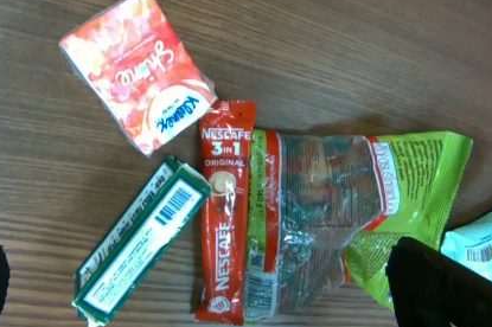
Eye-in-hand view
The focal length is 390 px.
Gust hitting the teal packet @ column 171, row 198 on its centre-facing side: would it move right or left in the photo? left
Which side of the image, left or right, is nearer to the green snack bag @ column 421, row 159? right
